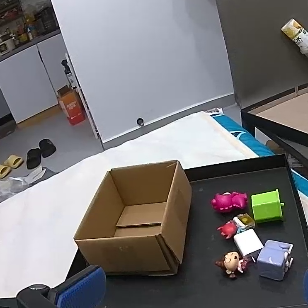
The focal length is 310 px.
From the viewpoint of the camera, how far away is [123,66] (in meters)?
1.768

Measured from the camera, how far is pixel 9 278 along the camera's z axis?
1.976 feet

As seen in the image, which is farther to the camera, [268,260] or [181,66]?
[181,66]

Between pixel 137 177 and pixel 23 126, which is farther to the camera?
pixel 23 126

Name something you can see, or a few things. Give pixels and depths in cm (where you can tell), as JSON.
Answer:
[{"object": "green cube", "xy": [266, 206], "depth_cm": 48.7}, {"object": "lavender cube", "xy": [274, 258], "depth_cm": 39.8}, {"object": "white block", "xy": [248, 242], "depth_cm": 46.6}, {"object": "open cardboard box", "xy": [135, 229]}, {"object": "magenta animal toy", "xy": [228, 201], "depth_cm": 54.9}, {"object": "black tray", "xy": [240, 297], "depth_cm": 40.7}]

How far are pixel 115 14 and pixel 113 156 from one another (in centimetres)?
107.0

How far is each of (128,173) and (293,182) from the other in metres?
0.322

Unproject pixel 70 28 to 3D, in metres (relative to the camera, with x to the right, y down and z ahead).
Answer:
(-0.478, -0.701, 1.586)

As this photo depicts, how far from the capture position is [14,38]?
2.725m

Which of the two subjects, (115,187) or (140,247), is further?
(115,187)

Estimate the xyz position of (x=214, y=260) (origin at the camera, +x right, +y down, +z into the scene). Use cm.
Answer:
(9.7, 17.4, 48.1)

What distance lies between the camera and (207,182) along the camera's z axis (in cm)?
65.6

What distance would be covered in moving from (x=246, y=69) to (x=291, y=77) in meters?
0.172

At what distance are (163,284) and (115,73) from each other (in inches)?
58.80

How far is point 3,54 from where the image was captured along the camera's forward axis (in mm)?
2619

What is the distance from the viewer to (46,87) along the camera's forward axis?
2834 millimetres

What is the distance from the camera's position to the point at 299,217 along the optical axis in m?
0.494

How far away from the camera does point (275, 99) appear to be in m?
0.929
